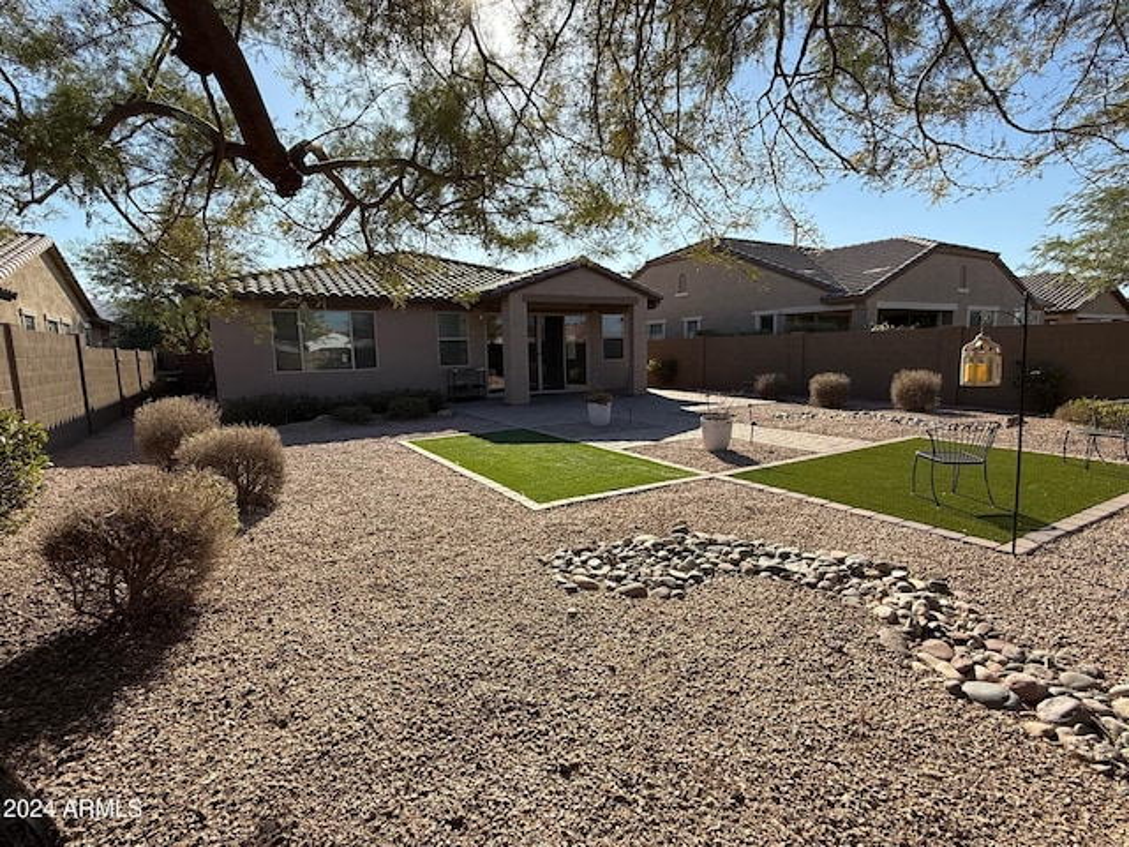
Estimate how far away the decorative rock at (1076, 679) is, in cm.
309.2
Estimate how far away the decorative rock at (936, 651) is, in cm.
343.0
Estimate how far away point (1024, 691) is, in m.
2.98
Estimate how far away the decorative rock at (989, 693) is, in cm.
295.7
